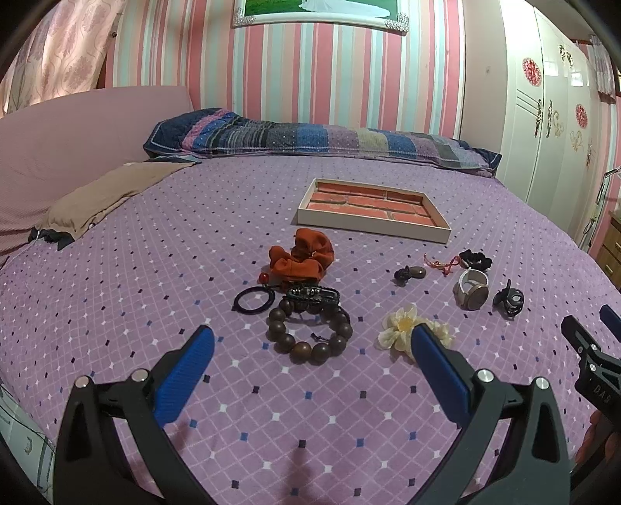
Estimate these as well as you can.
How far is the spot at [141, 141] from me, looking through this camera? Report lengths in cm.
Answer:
The spot at [141, 141] sits about 103.2 centimetres away.
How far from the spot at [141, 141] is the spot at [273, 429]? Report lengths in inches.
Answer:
They're about 60.6 inches apart.
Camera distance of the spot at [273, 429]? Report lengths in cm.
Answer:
Depth: 17.2 centimetres.
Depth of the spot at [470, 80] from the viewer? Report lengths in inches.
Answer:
It's 47.0 inches away.
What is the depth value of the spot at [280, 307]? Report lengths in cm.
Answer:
Maybe 28.1 centimetres.
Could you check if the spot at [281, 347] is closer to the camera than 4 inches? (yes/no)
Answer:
No
